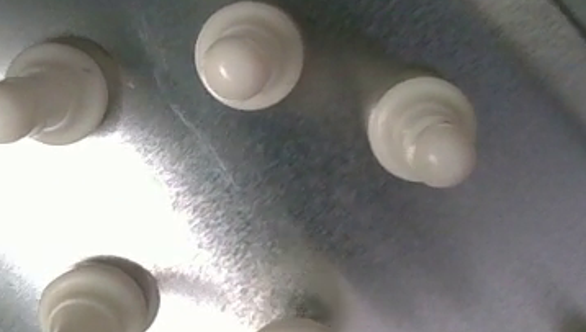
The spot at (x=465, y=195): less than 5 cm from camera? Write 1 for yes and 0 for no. 0
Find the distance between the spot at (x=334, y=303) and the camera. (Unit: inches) Around 4.7 in
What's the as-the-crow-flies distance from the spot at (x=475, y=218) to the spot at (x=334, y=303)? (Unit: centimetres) Around 2.7 cm
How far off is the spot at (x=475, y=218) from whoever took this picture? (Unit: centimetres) Around 11.4 cm
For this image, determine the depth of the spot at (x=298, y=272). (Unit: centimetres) Around 11.8 cm
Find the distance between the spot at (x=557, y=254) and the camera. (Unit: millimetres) Around 115 mm
